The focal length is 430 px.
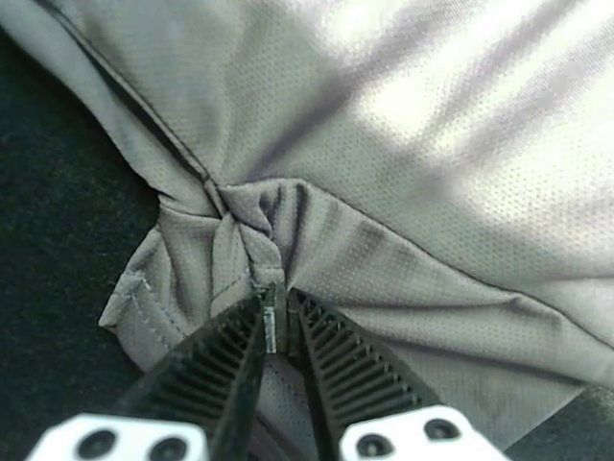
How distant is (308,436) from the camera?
136 mm

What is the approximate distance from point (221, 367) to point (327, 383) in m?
0.02

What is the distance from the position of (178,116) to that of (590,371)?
13.6 centimetres

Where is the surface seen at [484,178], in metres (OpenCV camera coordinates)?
(0.048, -0.012, 0.117)

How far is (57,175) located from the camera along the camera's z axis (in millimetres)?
128

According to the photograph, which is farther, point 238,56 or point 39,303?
point 39,303

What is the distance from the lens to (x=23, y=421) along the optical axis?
0.15 m

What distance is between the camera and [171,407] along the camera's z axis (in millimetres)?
83

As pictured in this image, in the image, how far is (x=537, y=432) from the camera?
0.490 ft

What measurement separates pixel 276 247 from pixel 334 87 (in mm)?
46

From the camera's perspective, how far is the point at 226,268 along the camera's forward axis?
0.12m

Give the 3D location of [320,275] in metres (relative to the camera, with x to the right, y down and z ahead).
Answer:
(0.005, 0.014, 0.123)

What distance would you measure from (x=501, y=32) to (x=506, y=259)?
0.195 feet

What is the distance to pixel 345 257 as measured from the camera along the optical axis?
4.81 inches

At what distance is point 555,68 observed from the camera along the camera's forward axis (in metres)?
0.12

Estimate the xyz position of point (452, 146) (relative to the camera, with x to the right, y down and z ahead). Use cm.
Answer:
(3.9, -2.1, 11.5)

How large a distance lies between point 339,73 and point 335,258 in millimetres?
49

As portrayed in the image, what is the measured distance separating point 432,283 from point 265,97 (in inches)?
2.66

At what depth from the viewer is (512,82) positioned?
115mm
